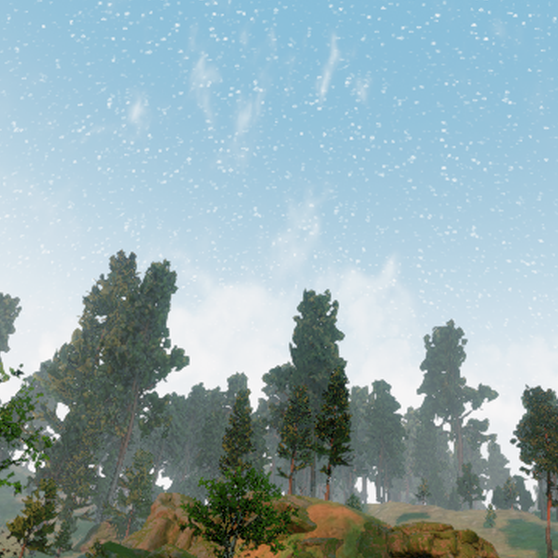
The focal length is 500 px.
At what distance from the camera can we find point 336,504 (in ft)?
173

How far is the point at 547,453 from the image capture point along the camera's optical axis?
6831 cm

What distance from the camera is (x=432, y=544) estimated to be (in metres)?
44.8

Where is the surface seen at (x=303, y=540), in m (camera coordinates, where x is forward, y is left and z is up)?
(47.16, -2.22, -25.80)

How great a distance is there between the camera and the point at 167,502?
64950 mm

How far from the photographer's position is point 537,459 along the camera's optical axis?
6810cm

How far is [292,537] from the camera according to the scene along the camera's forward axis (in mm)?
48019

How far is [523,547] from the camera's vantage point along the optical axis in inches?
2999

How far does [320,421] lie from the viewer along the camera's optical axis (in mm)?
60929

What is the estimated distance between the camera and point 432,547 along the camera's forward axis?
44.5m
